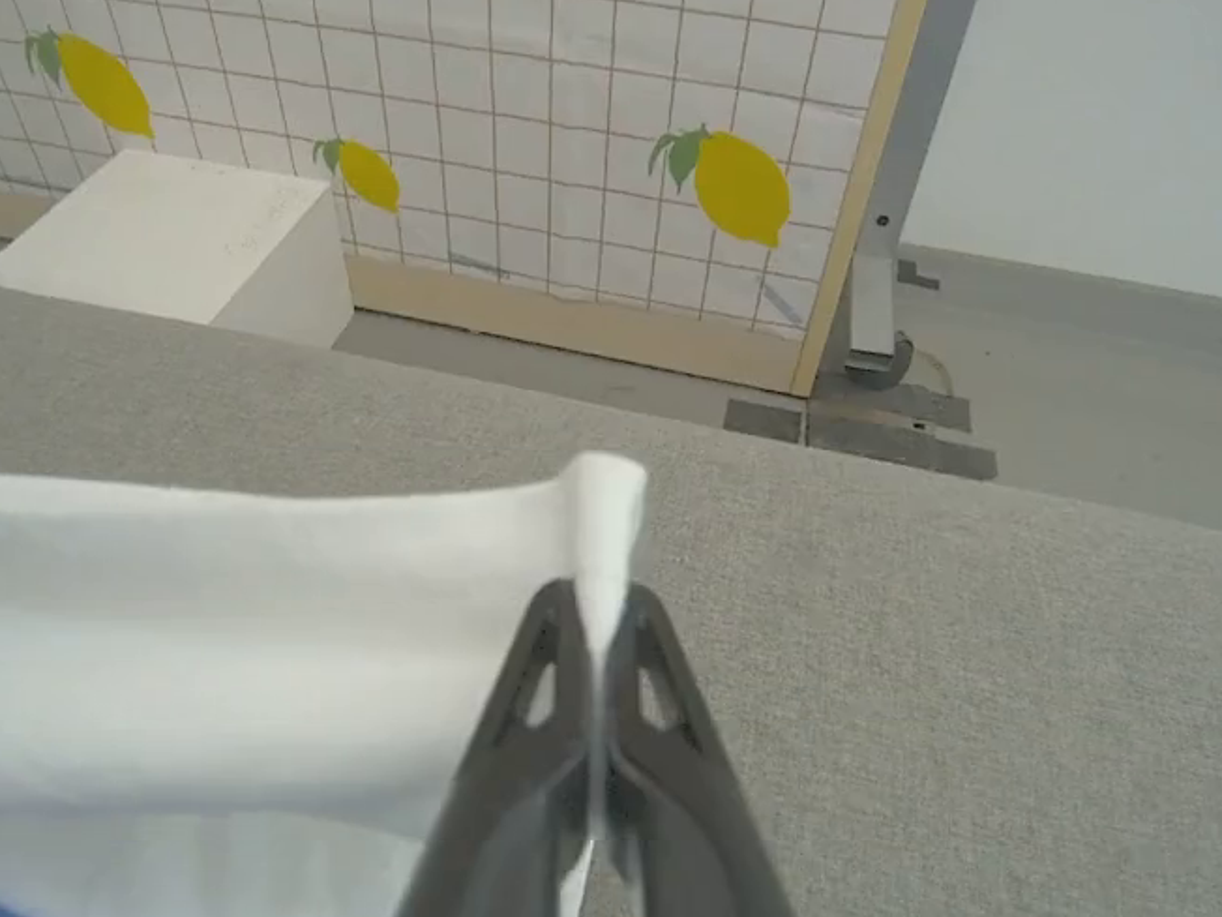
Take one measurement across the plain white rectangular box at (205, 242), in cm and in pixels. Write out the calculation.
True span ~ 26.7 cm
Edge pixels: (45, 212), (344, 268)
Span in pixels = sqrt((344 - 45)**2 + (268 - 212)**2) = 304 px
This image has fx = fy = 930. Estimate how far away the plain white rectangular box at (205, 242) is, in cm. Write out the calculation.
Distance from the camera = focal length * true span / span in pixels = 930 * 26.7 / 304 = 81.7 cm
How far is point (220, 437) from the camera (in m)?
0.326
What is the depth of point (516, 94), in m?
0.755
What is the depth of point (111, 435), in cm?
32.4
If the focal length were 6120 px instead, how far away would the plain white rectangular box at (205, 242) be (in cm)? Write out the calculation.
Distance from the camera = focal length * true span / span in pixels = 6120 * 26.7 / 304 = 537.5 cm
